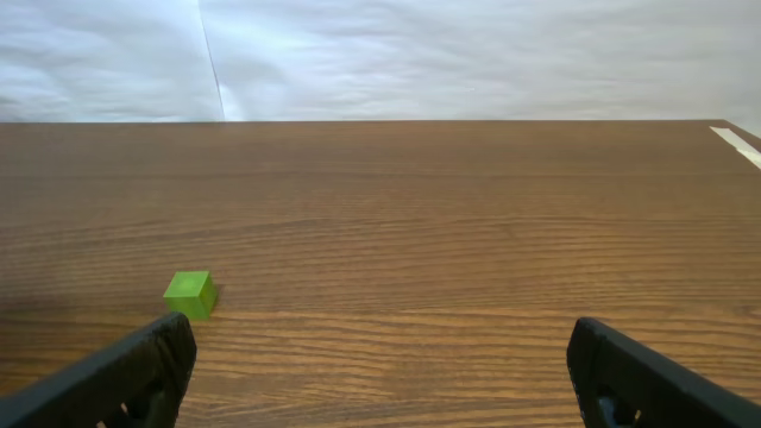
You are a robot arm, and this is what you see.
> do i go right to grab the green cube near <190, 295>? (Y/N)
N
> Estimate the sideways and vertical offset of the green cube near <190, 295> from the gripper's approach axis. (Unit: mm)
142 mm left and 113 mm down
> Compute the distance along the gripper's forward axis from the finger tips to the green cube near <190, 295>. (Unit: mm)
150 mm
